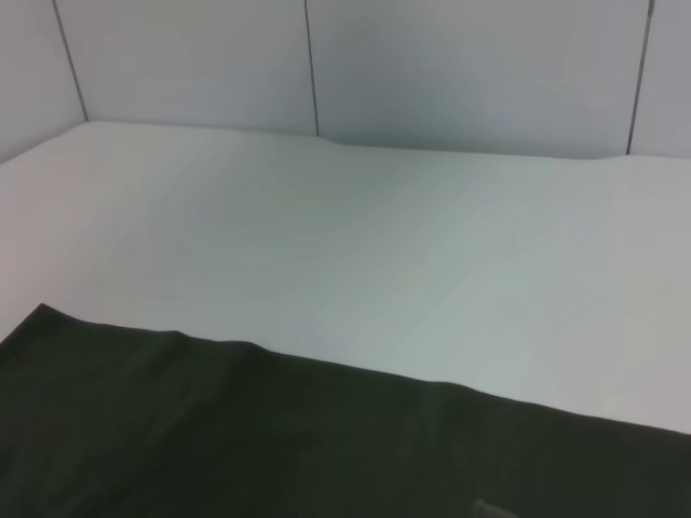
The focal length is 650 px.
Is the camera closer to point (91, 128) than to point (585, 356)?
A: Yes B: No
Answer:
B
What distance is point (162, 69) from the camera at?
A: 38.2 inches B: 78.7 inches
Answer:
A
Point (162, 69) to point (348, 121), how far?
A: 5.4 inches B: 11.6 inches
Answer:
B
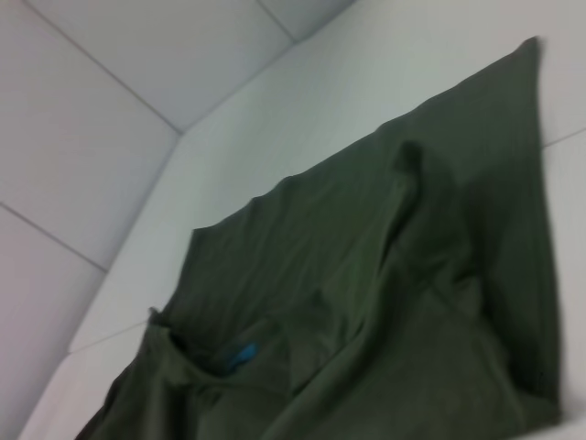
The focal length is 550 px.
Is the camera closer to point (438, 241) than to point (489, 84)?
A: Yes B: No
Answer:
A
What distance is point (420, 91) from the camera at?
A: 24.2 inches B: 11.9 inches
Answer:
A
Point (165, 183) to point (489, 84), how far?
A: 32.5 inches B: 57.8 inches
Answer:
A
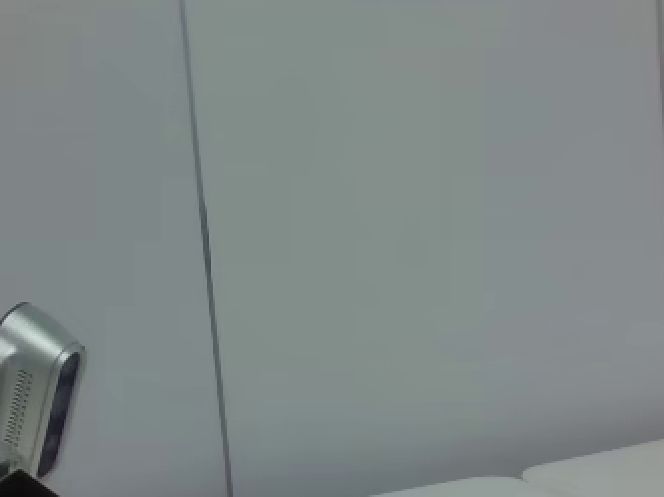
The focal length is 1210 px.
What distance is point (274, 286) from the camera at?
A: 53.0 inches B: 26.3 inches C: 37.4 inches D: 75.2 inches
Answer:
C
Point (137, 117) to point (274, 286), how far?
A: 4.7 inches B: 6.7 inches C: 9.4 inches
Answer:
B
